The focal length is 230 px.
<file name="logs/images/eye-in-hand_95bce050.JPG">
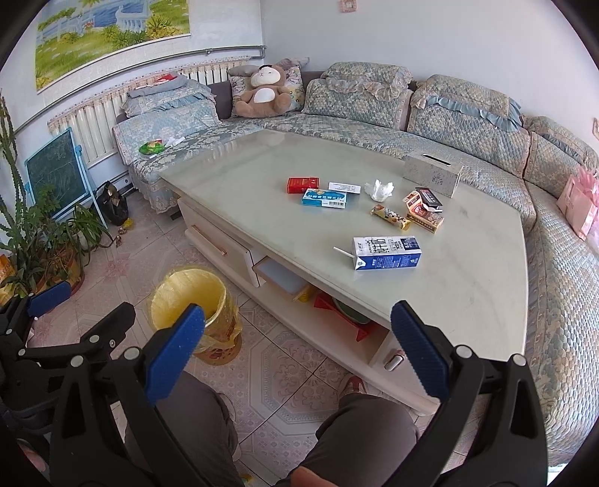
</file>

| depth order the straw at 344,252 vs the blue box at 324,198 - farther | the blue box |
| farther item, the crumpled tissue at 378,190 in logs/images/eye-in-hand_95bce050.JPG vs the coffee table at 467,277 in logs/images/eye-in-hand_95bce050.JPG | the crumpled tissue |
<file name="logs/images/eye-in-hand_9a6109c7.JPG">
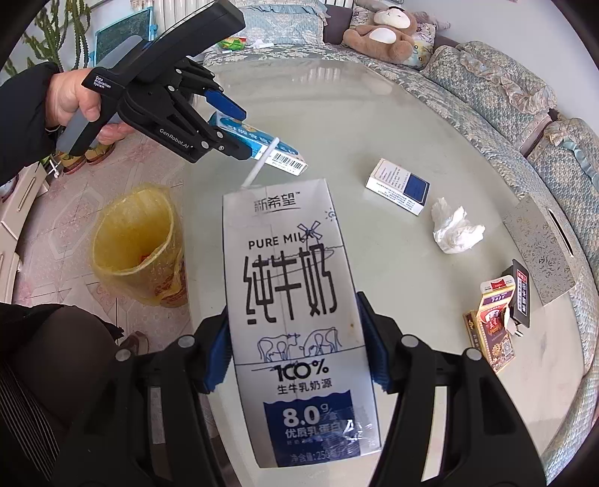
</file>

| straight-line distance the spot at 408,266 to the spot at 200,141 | 244 mm |
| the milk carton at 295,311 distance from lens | 85 mm |
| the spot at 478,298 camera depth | 224 mm |
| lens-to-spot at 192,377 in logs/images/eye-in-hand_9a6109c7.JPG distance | 60 mm |
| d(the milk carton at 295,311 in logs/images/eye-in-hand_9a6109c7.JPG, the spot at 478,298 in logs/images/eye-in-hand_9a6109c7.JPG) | 274 mm |
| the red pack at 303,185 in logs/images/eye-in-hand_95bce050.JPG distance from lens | 645 mm |
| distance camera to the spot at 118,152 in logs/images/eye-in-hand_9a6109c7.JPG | 1065 mm |
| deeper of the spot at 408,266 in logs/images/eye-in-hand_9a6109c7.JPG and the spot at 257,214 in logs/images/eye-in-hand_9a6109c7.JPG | the spot at 408,266 in logs/images/eye-in-hand_9a6109c7.JPG |
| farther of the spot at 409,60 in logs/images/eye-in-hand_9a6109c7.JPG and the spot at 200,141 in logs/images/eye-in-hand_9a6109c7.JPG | the spot at 409,60 in logs/images/eye-in-hand_9a6109c7.JPG |
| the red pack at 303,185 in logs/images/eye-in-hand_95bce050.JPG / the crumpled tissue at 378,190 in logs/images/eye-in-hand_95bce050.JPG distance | 212 mm |
